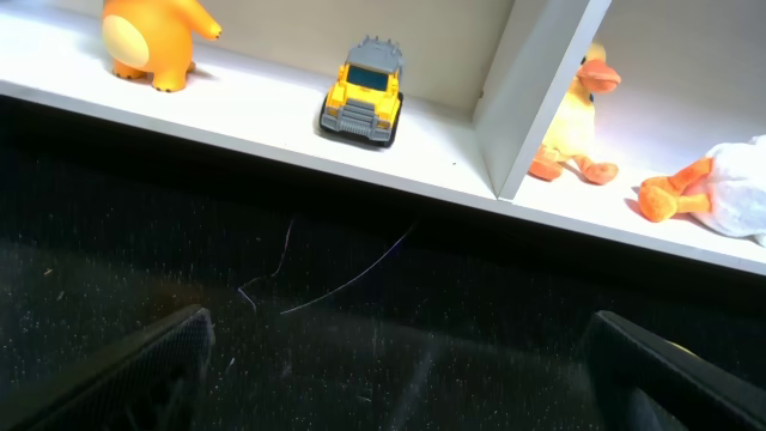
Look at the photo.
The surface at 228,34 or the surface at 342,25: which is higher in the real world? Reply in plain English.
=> The one that's higher is the surface at 342,25.
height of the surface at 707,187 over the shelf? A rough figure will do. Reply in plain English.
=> Relative to the shelf, the height of the surface at 707,187 is 4 cm.
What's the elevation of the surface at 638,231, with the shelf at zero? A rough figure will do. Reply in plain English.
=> Measured up from the shelf, the surface at 638,231 is at 0 cm.
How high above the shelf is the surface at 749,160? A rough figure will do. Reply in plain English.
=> The surface at 749,160 is 6 cm above the shelf.
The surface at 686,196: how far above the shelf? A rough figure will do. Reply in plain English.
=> The surface at 686,196 is 2 cm above the shelf.
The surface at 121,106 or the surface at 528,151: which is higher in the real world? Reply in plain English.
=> The one that's higher is the surface at 528,151.
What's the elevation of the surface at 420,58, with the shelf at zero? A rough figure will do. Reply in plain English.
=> Measured up from the shelf, the surface at 420,58 is at 4 cm.
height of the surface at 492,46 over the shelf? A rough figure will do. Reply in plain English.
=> Relative to the shelf, the height of the surface at 492,46 is 7 cm.
